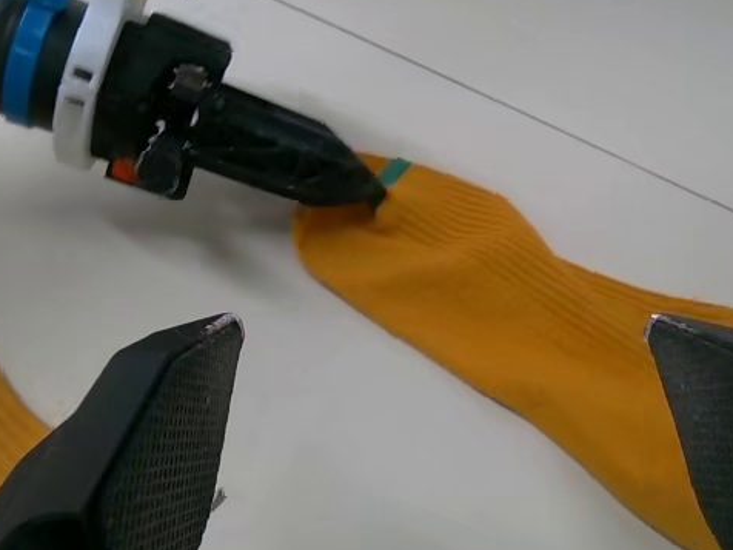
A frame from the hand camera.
Between pixel (475, 399) and pixel (421, 273), how far is it? I need it in centimeters. Number only. 4.9
Range to pixel (353, 181)? I need it in centimeters. Number only. 23.0
depth from camera for pixel (421, 273)
I need it in centimeters. Number only. 21.5
